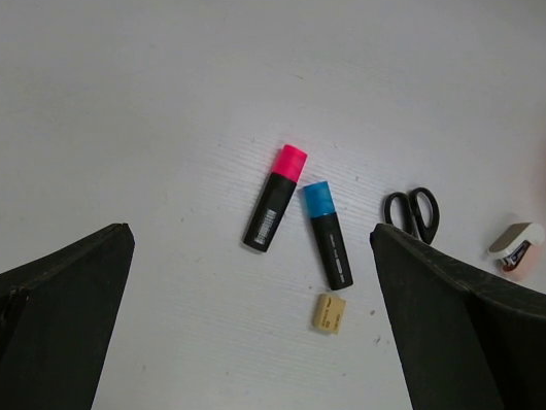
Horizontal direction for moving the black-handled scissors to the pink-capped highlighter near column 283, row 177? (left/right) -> Left
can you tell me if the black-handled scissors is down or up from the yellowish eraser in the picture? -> Up
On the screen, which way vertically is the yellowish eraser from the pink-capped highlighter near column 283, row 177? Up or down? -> Down
